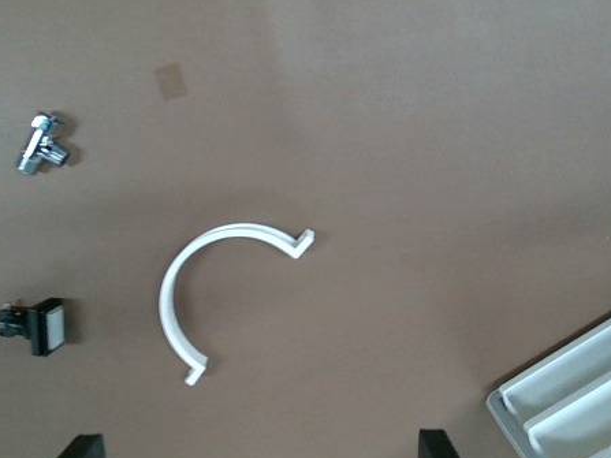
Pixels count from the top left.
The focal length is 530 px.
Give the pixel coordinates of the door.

not in the image

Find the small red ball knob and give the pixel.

small red ball knob not found

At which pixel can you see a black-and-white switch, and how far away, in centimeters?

(x=33, y=326), 49.8 centimetres

